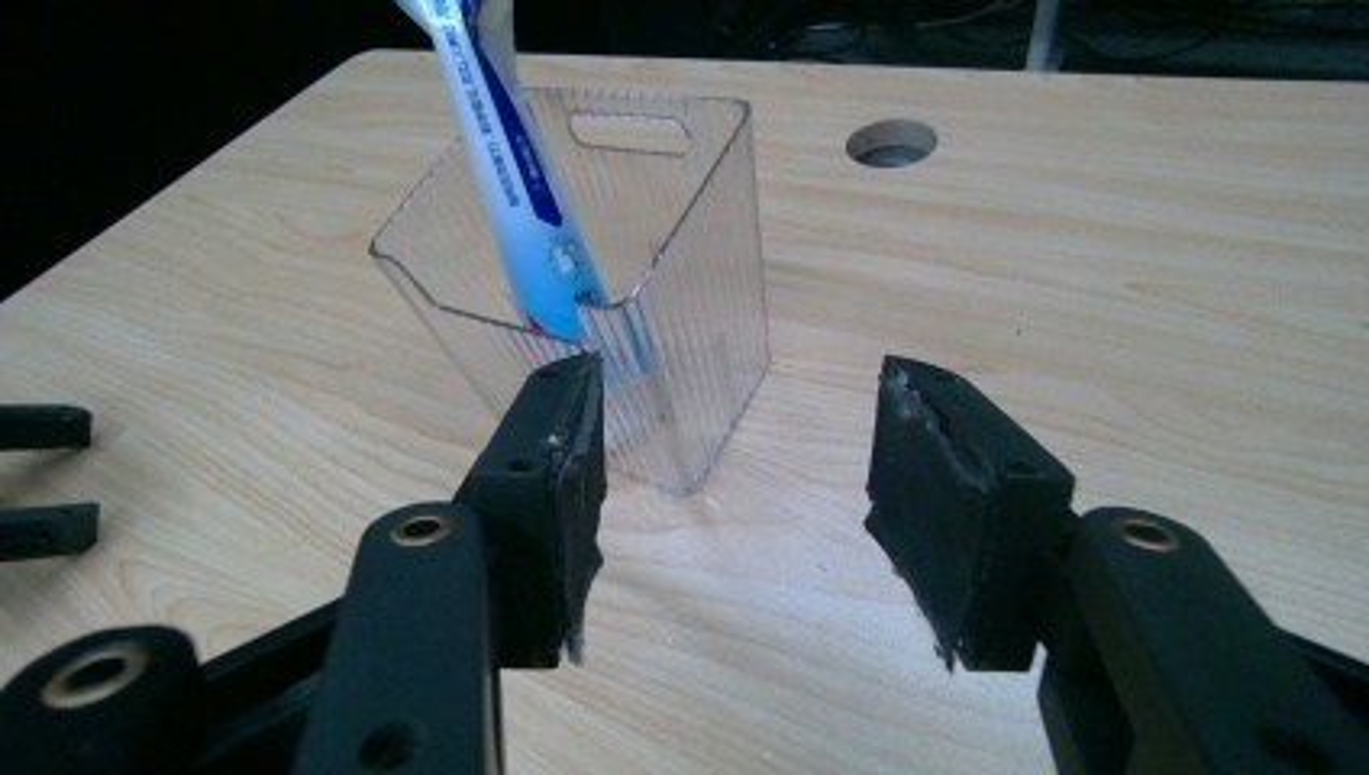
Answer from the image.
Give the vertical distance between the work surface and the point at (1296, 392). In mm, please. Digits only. 0
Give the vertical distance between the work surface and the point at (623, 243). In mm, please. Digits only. 51
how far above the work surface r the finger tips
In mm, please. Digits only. 139
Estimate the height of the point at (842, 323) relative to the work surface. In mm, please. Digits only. 0
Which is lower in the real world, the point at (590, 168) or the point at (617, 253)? point at (617, 253)
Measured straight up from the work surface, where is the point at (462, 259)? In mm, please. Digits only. 77
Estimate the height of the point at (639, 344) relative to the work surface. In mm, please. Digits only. 89
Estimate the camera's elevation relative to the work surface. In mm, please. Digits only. 228
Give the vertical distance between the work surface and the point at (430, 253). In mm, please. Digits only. 89
